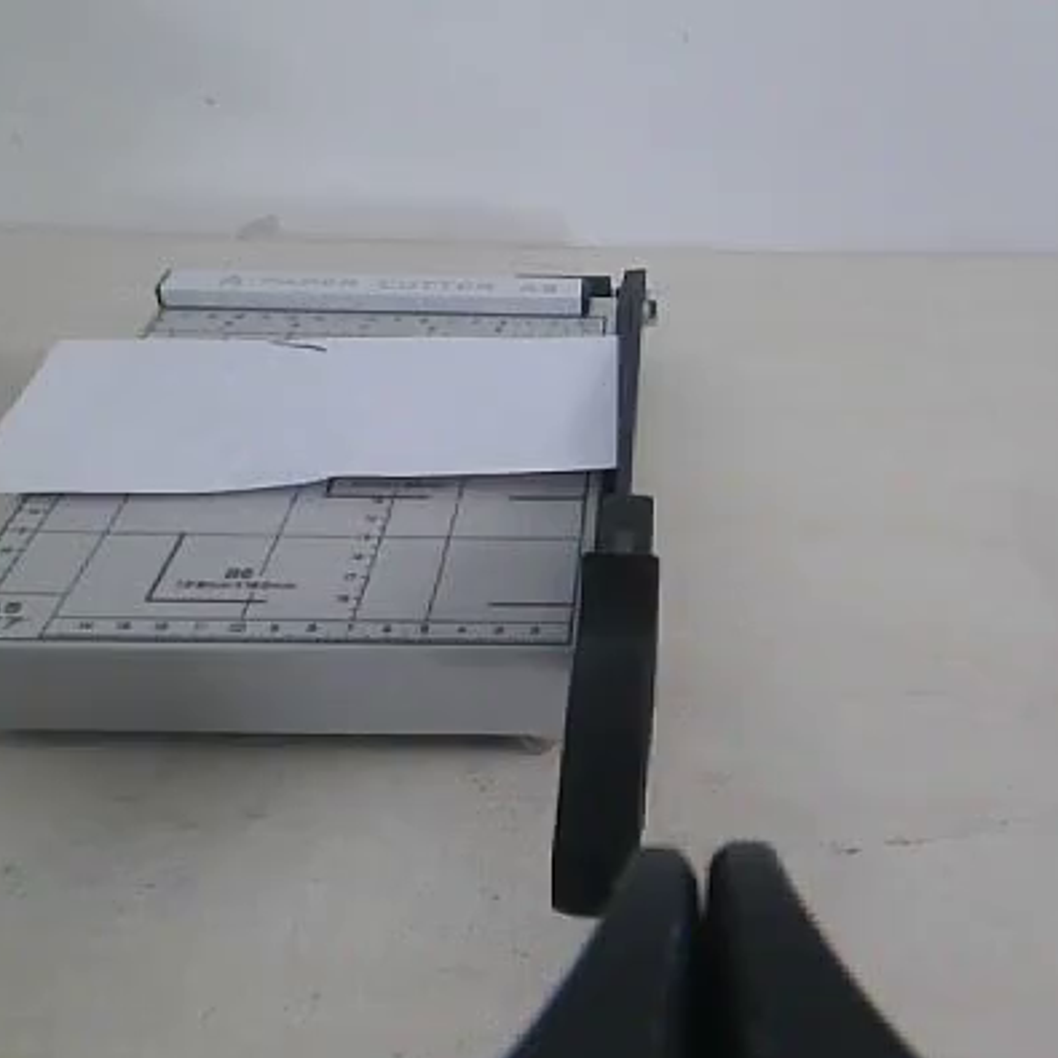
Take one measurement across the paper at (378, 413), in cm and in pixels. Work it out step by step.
True size ≈ 20.1 cm
Opposite edges: (6, 417), (614, 412)
Size in pixels = sqrt((614 - 6)^2 + (417 - 412)^2) = 608 px
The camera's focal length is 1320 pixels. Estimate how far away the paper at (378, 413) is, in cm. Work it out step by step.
Depth = focal length * true size / size in pixels = 1320 * 20.1 / 608 = 43.6 cm
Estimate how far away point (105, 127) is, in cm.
62.7
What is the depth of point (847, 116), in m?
0.62
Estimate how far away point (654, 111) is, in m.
0.62
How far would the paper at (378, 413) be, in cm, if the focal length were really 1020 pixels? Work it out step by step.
Depth = focal length * true size / size in pixels = 1020 * 20.1 / 608 = 33.7 cm
